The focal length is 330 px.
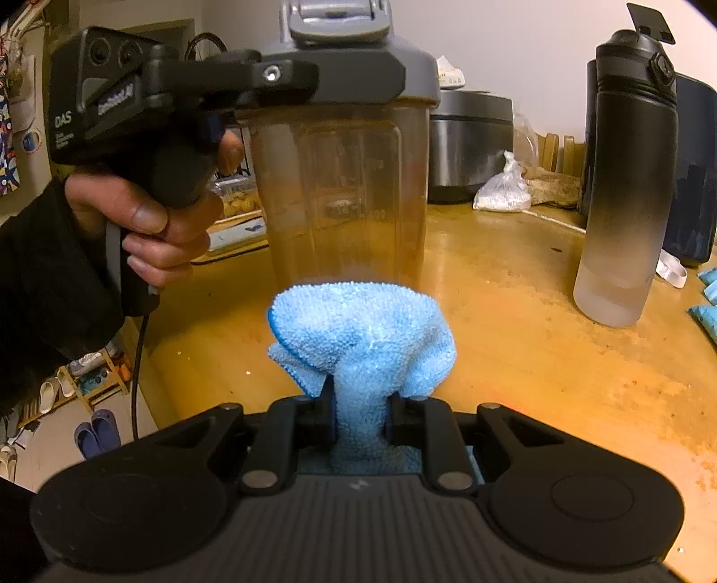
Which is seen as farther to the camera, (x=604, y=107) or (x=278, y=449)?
(x=604, y=107)

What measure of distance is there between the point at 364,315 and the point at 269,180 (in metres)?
0.066

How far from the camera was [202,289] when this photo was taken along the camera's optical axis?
32.4 cm

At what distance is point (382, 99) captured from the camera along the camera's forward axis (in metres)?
0.087

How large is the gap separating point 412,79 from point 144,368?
0.261 m

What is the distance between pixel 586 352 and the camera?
0.200 metres

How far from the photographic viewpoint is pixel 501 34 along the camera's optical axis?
2.165 ft

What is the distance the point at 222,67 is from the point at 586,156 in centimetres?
56.8

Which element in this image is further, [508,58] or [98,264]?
[508,58]

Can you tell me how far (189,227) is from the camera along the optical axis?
162 mm

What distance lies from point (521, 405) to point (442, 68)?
0.622 metres

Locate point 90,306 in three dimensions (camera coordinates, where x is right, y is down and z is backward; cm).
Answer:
(-16.0, 0.3, -15.4)

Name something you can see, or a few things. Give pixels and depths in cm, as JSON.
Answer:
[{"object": "bunched blue cloth", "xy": [359, 326], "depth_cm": 10.6}, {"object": "black-to-frosted bottle", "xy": [627, 180], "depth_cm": 16.8}, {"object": "yellow table", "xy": [515, 314], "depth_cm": 25.1}]

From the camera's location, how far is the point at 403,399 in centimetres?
10.2

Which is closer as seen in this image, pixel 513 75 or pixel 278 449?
pixel 278 449

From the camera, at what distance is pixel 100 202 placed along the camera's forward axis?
0.130 metres

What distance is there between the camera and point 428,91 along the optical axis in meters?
0.105

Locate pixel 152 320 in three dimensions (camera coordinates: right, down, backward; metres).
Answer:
(-0.197, 0.018, -0.278)
